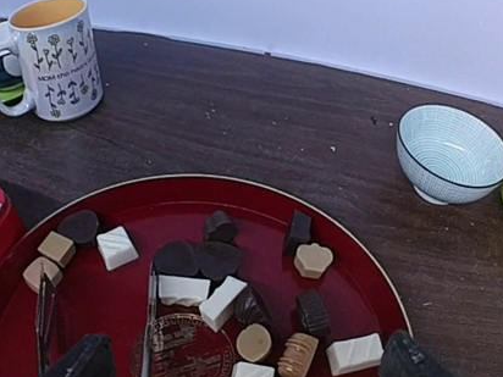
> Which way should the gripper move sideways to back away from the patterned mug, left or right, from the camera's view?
right
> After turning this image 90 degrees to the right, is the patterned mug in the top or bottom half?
top
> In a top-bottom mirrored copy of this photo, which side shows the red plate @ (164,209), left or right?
left
